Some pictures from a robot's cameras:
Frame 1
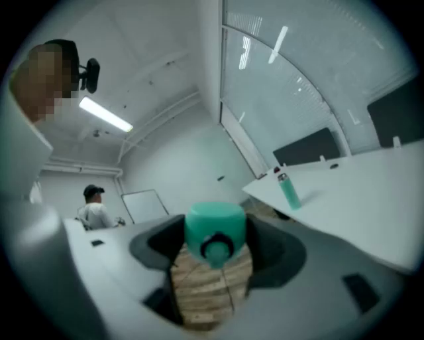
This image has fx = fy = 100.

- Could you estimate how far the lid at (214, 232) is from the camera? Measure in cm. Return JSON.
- {"estimate_cm": 7}
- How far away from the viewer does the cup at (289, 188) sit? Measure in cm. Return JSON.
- {"estimate_cm": 44}
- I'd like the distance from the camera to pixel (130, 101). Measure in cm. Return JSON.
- {"estimate_cm": 179}
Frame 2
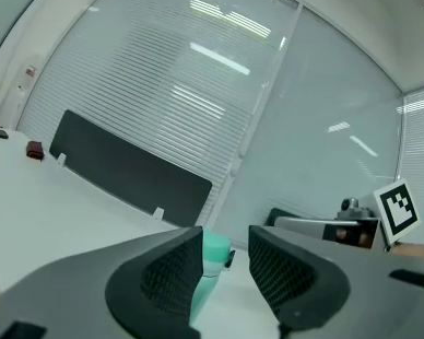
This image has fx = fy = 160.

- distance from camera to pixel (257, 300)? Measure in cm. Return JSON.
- {"estimate_cm": 44}
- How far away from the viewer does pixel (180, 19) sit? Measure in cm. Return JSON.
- {"estimate_cm": 72}
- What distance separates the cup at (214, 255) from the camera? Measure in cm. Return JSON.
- {"estimate_cm": 20}
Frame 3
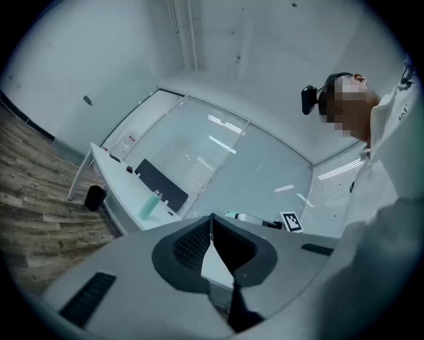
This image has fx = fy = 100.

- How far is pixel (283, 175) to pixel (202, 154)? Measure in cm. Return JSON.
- {"estimate_cm": 114}
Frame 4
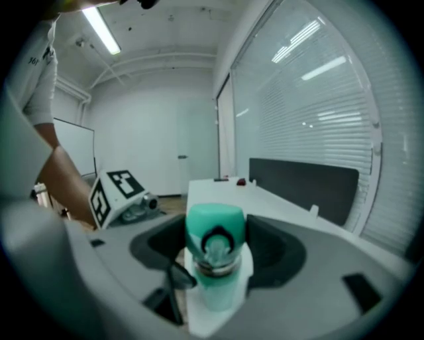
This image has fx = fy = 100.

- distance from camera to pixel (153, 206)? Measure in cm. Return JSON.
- {"estimate_cm": 16}
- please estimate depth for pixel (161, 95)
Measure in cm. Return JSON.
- {"estimate_cm": 207}
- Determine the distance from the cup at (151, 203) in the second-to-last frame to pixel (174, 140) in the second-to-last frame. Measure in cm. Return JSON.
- {"estimate_cm": 106}
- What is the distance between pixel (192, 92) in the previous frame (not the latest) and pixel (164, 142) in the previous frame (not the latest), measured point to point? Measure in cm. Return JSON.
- {"estimate_cm": 127}
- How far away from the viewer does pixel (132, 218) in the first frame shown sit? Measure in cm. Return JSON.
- {"estimate_cm": 159}
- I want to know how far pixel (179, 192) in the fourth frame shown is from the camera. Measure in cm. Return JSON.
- {"estimate_cm": 251}
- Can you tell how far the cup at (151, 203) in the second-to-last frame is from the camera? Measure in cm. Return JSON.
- {"estimate_cm": 54}
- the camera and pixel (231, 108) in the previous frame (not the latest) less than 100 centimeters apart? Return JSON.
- {"estimate": false}
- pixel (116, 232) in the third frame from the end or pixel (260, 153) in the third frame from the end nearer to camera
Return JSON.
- {"estimate": "pixel (116, 232) in the third frame from the end"}
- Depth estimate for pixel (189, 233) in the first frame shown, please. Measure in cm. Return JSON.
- {"estimate_cm": 8}
